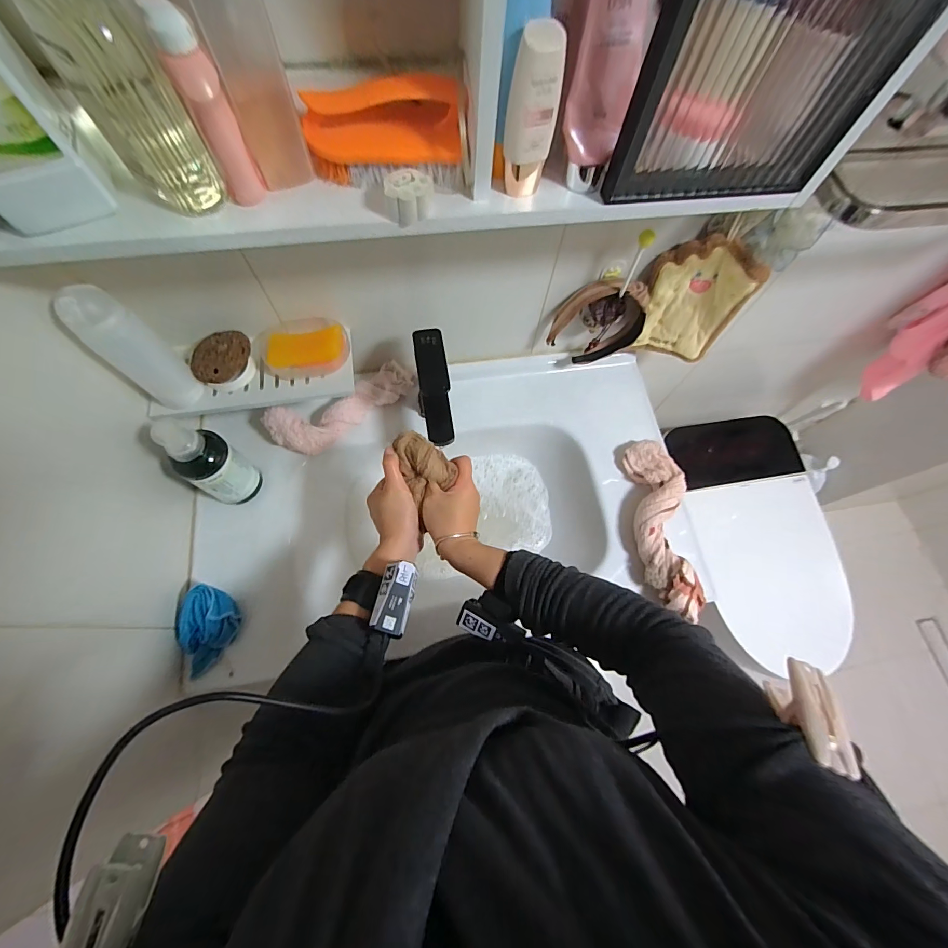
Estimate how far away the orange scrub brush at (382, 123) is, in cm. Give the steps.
Opposite edges: (301, 130), (465, 130)
True span across the view ≈ 14.1 cm
Span in pixels = 465 − 301 = 164 px
Focal length ≈ 400 px
Depth = focal length × true span / span in pixels = 400 × 14.1 / 164 = 34.4 cm
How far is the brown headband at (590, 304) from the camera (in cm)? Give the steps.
Opposite edges: (545, 340), (649, 298)
True span across the view ≈ 18.2 cm
Span in pixels = √((649 − 545)² + (340 − 298)²) = 112 px
Depth = focal length × true span / span in pixels = 400 × 18.2 / 112 = 65.0 cm
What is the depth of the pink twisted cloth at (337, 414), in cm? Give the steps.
Opposite edges: (270, 438), (415, 381)
True span across the view ≈ 26.1 cm
Span in pixels = √((415 − 270)² + (438 − 381)²) = 156 px
Depth = focal length × true span / span in pixels = 400 × 26.1 / 156 = 66.9 cm
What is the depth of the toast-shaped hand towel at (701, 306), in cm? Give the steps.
Opposite edges: (736, 240), (641, 350)
True span across the view ≈ 22.7 cm
Span in pixels = √((736 − 641)² + (350 − 240)²) = 145 px
Depth = focal length × true span / span in pixels = 400 × 22.7 / 145 = 62.6 cm
